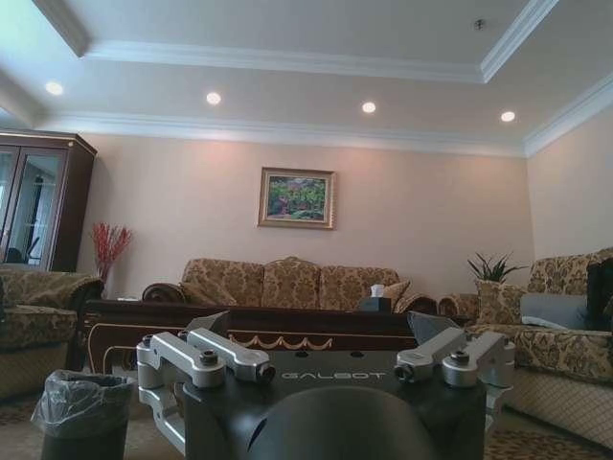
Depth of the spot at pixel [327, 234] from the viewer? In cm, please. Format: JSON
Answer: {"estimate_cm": 392.1}
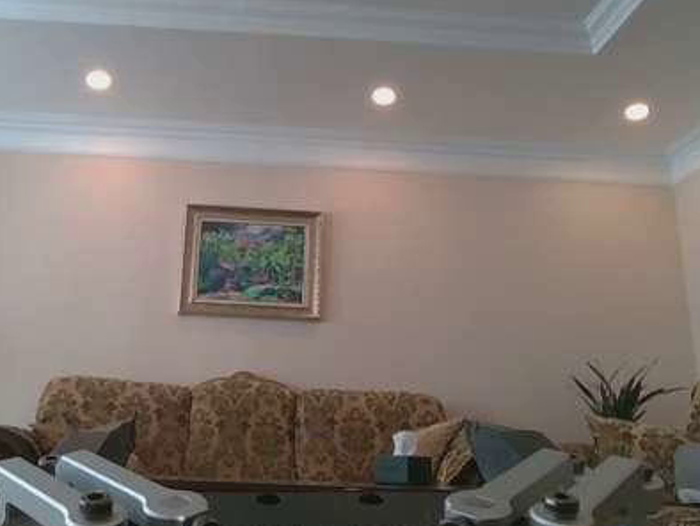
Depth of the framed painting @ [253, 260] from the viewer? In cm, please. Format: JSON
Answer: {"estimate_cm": 393.9}
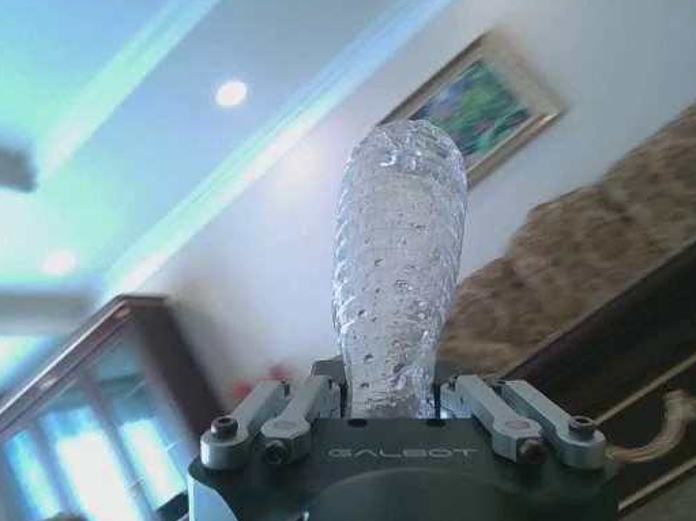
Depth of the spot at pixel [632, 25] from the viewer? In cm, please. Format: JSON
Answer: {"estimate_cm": 217.0}
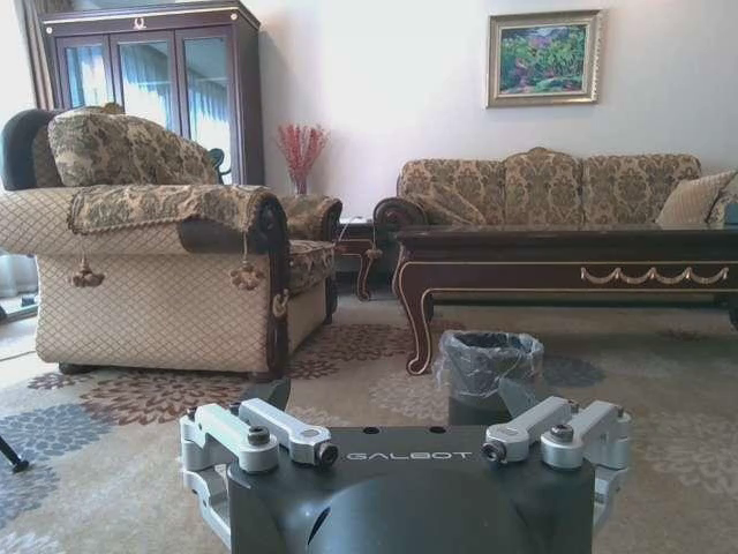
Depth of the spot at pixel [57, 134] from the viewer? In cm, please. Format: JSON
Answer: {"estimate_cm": 149.9}
